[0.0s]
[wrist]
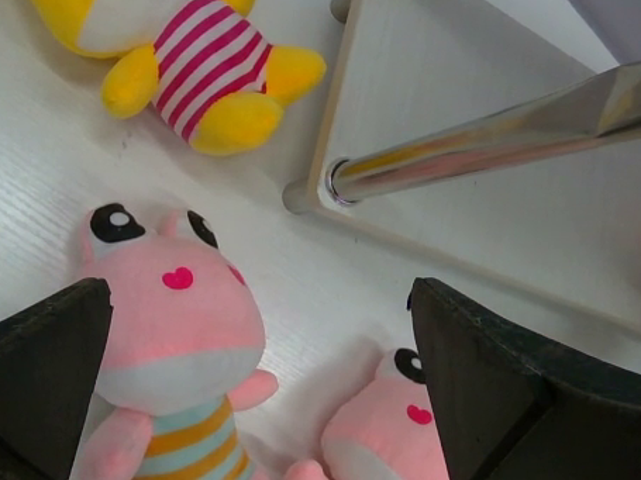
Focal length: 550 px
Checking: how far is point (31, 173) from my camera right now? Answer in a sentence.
It's roughly 12 inches from the lens.

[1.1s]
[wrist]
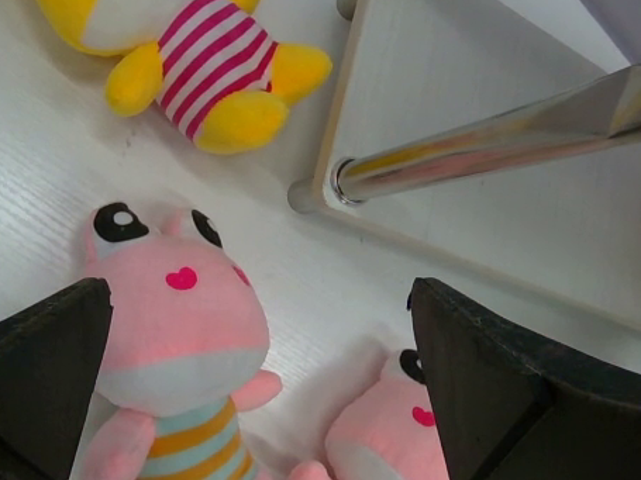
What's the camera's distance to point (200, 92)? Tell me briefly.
12 inches or so.

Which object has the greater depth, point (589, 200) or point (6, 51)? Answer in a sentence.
Point (589, 200), it's more distant.

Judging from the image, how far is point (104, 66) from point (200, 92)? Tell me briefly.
About 3 inches, straight-line.

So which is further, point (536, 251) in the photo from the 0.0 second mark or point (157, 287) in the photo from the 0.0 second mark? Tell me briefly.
Probably point (536, 251) in the photo from the 0.0 second mark.

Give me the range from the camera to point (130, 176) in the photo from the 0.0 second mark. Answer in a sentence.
Point (130, 176) in the photo from the 0.0 second mark sits about 13 inches away.

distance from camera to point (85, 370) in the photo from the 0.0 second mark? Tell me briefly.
Roughly 5 inches.

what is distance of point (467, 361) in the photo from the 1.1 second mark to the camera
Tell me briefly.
4 inches from the camera.

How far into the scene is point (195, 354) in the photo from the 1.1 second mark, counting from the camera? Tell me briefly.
Roughly 10 inches.

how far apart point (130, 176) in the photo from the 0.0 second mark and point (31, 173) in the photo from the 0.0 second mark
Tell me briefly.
Looks like 2 inches.

